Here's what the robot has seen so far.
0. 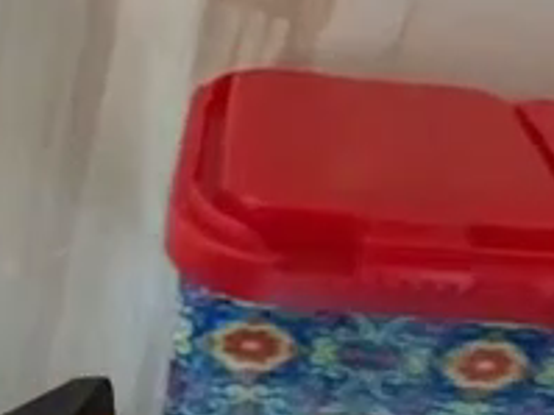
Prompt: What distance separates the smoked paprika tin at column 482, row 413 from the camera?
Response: 3.4 in

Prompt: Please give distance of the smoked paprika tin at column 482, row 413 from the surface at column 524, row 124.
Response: 1.4 in

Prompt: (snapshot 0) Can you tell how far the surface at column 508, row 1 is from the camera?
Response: 4.6 in

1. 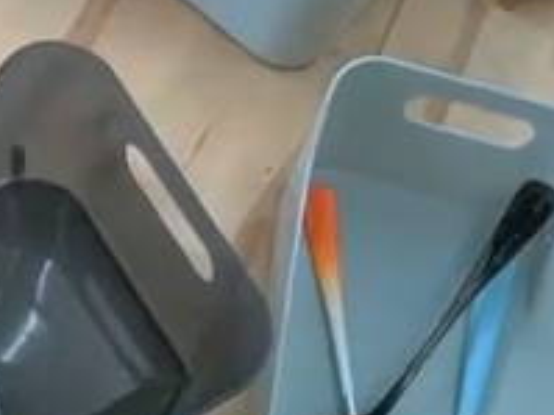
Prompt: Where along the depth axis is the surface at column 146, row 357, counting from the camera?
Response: 14.0 in

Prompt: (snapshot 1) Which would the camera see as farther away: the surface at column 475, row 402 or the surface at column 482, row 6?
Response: the surface at column 482, row 6

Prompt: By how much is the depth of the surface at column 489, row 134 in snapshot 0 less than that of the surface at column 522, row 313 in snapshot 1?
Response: 12.1 in

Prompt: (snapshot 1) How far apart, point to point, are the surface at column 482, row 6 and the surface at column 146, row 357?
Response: 10.8 in

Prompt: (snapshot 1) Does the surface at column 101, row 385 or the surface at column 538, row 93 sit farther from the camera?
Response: the surface at column 538, row 93

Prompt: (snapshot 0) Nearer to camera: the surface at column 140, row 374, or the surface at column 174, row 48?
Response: the surface at column 174, row 48

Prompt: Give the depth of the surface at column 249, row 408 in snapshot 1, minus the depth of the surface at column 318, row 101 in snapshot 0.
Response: 10.0 in

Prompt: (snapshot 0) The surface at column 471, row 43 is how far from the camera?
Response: 4.6 in

